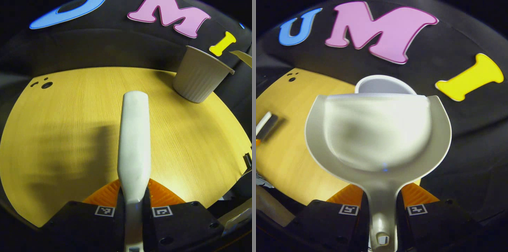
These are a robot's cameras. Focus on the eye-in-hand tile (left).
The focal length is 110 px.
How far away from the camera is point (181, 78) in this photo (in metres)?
0.40

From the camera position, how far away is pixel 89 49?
350 millimetres

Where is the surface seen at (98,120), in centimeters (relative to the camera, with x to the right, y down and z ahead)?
(-7.8, -1.8, 30.5)

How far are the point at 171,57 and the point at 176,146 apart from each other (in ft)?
1.72

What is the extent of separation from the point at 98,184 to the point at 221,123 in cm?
57.3

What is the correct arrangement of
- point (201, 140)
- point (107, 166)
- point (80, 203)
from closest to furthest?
point (80, 203) → point (107, 166) → point (201, 140)

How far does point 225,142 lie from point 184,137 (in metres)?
0.23

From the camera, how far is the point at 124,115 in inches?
5.63

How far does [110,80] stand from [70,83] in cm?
17.0

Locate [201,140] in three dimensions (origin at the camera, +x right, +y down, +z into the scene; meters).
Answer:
(0.254, 0.053, 0.314)

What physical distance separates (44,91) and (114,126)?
0.35 metres

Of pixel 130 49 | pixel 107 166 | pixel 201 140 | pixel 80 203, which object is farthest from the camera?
pixel 130 49

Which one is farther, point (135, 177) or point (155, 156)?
point (155, 156)

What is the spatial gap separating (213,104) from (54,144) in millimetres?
725

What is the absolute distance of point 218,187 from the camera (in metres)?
0.21

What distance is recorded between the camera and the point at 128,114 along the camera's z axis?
0.465ft

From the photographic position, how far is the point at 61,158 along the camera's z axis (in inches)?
8.91

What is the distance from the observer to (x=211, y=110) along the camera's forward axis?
1.414ft

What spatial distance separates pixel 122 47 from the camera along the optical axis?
14.88 inches

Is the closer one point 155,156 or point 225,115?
point 155,156

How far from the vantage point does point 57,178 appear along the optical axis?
0.20 meters

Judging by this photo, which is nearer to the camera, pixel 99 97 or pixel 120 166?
pixel 120 166

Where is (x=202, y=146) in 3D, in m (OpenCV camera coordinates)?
(0.248, 0.074, 0.300)
